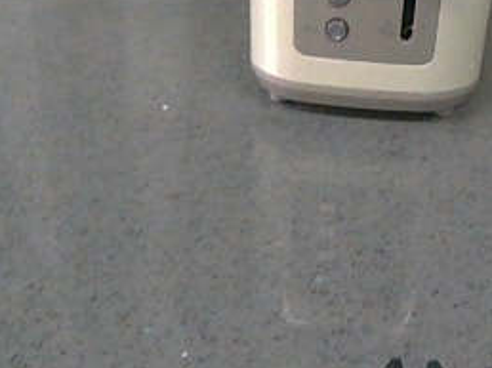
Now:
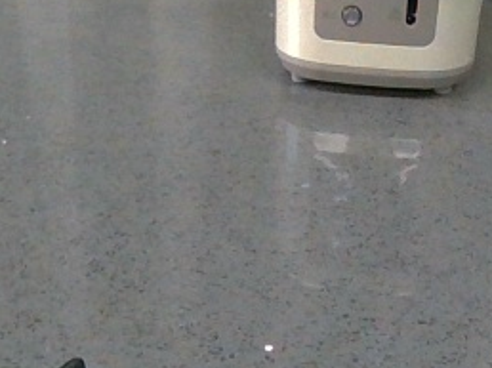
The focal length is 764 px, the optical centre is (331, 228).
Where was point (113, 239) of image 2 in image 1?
[43, 322]
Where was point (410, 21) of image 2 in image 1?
[406, 36]
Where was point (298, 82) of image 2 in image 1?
[277, 102]
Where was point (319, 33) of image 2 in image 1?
[299, 49]
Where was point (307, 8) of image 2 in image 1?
[286, 20]
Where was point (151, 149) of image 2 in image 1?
[100, 193]
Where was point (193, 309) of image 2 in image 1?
out of view
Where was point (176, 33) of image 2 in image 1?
[143, 35]
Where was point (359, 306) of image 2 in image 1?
out of view
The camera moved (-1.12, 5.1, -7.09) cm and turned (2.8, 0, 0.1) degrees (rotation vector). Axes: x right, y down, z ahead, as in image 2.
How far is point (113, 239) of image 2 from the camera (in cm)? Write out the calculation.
Same point in image 1: (43, 322)
Lens distortion: small
Without the rotation = (43, 322) rotated by (-2.8, 0, -0.1) degrees = (41, 361)
Parallax in y = 361 - 239 = 122 px
Pixels from centre = 361 - 228 = 133 px
Depth = (focal length * move down - pixels from centre * move ahead) / parallax = (764 * 5.1 - 133 * (-7.09)) / 122 = (3896.4 - (-942.97)) / 122 = 4839.37 / 122 = 39.7 cm
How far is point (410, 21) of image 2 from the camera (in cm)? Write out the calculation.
Same point in image 1: (406, 36)
Lens distortion: small
Without the rotation = (406, 36) rotated by (-2.8, 0, -0.1) degrees = (405, 75)
Parallax in y = 75 - 21 = 54 px
Pixels from centre = 75 - 228 = -153 px
Depth = (focal length * move down - pixels from centre * move ahead) / parallax = (764 * 5.1 - (-153) * (-7.09)) / 54 = (3896.4 - 1084.77) / 54 = 2811.63 / 54 = 52.1 cm
